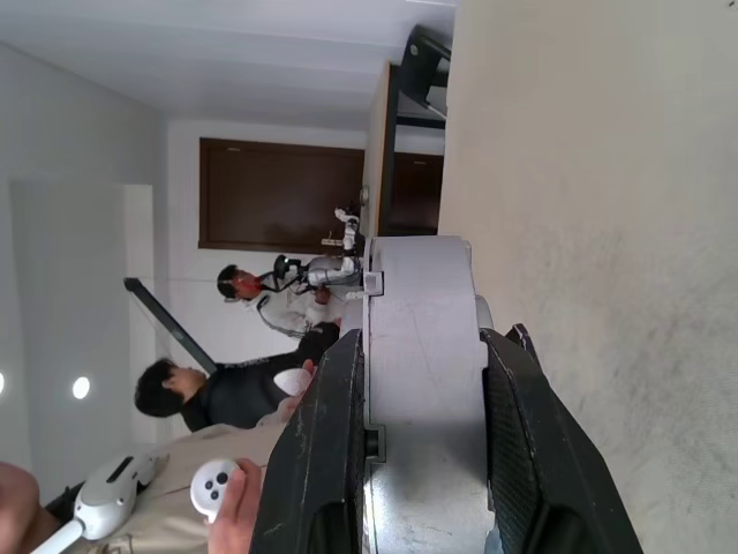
How far is the housing at pixel 420,346 from where the picture was taken?
A) 5.7 centimeters
B) 3.6 centimeters
C) 8.9 centimeters
D) 2.3 centimeters
C) 8.9 centimeters
How far is the spot at pixel 699,441 from where the picture was taken?
A) 27.4 centimeters
B) 40.0 centimeters
C) 18.8 centimeters
D) 58.3 centimeters
C) 18.8 centimeters
How far is the spot at pixel 216,468 from where the picture was taken?
A) 81.0 centimeters
B) 46.3 centimeters
C) 141.7 centimeters
D) 26.5 centimeters
B) 46.3 centimeters
How far is the spot at pixel 703,485 from where the picture was taken?
A) 31.7 centimeters
B) 18.4 centimeters
C) 94.1 centimeters
D) 54.7 centimeters
B) 18.4 centimeters
How far is the spot at pixel 526,438 from where the picture was taken?
A) 4.3 centimeters
B) 6.9 centimeters
B) 6.9 centimeters
How far is the spot at pixel 683,426 from where the picture was taken?
A) 19.7 centimeters
B) 34.7 centimeters
C) 11.1 centimeters
D) 61.3 centimeters
A) 19.7 centimeters
